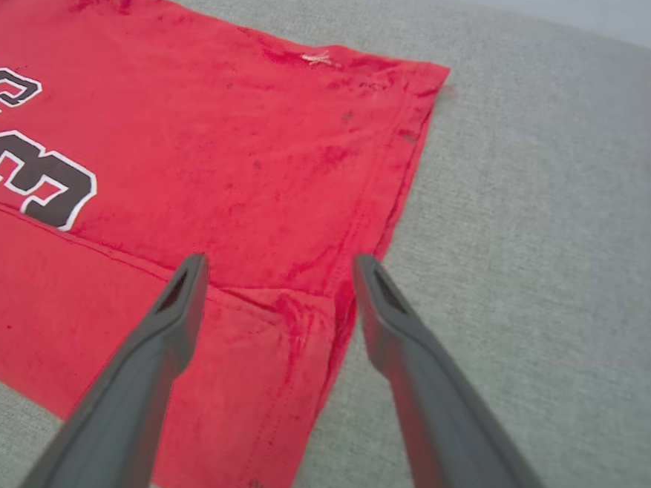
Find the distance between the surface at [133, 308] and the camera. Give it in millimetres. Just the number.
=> 154
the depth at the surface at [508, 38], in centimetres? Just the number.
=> 27.2
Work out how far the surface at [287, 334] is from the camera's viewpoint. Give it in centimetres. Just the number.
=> 15.9
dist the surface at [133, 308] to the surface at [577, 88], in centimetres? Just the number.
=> 30.0
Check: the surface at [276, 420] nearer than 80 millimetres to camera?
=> Nope.
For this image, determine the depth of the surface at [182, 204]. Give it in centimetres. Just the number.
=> 17.8
